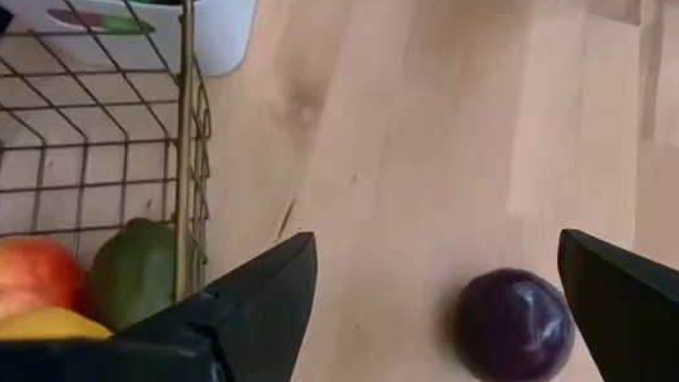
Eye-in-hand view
- the basket at (94, 119) forward distance from tips along the tool axis: 18.1 centimeters
- the onion at (514, 328) forward distance from tips along the tool axis: 8.1 centimeters
- EE-frame vertical error the onion at (514, 328): down by 9.0 centimeters
